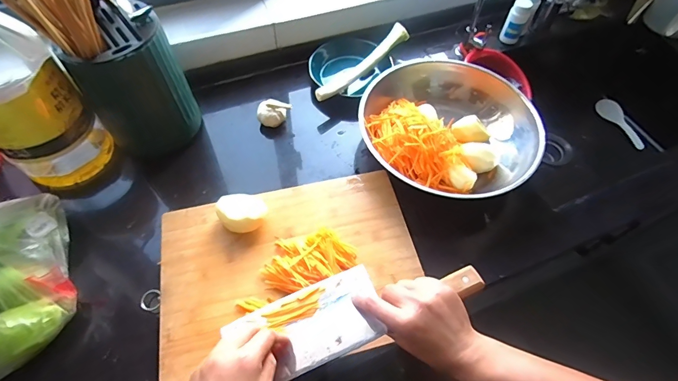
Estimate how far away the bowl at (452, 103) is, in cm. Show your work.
Endpoints: (359, 127), (545, 127)
True span ≈ 33.8 cm
Span in pixels = 545 - 359 = 186 px
Focal length ≈ 380 px
Depth = focal length × true span / span in pixels = 380 × 33.8 / 186 = 69.1 cm
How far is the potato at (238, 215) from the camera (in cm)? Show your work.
Endpoints: (215, 210), (268, 210)
True span ≈ 8.0 cm
Span in pixels = 268 - 215 = 53 px
Depth = focal length × true span / span in pixels = 380 × 8.0 / 53 = 57.4 cm
